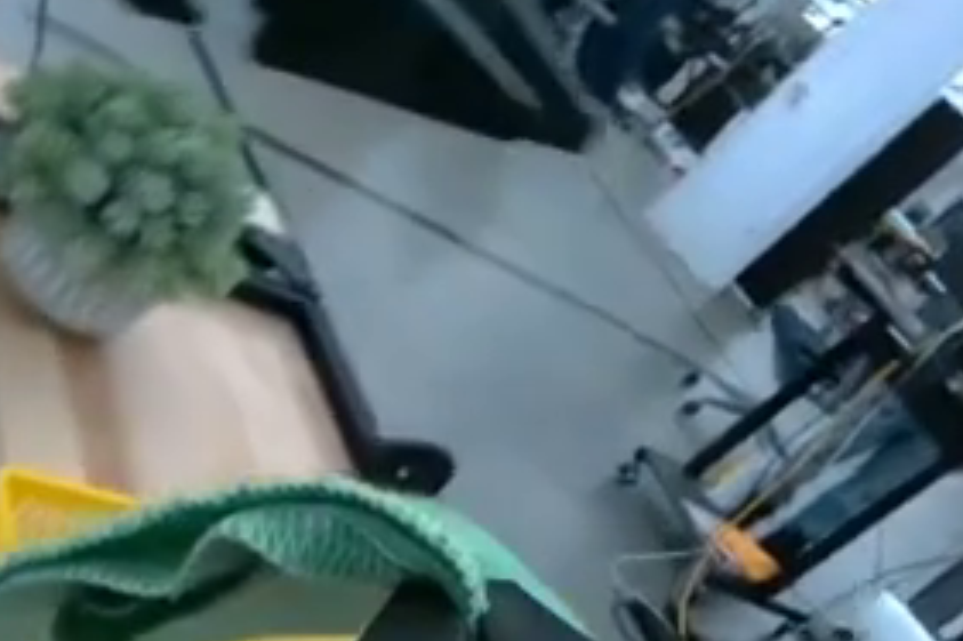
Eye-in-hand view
Prompt: If this photo were flipped top-to-bottom, on which side would the green cloth at (265, 560) appear, right or left?
Response: left

Prompt: Is a left pan the correct fix for the green plant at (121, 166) being off-centre?
Response: yes

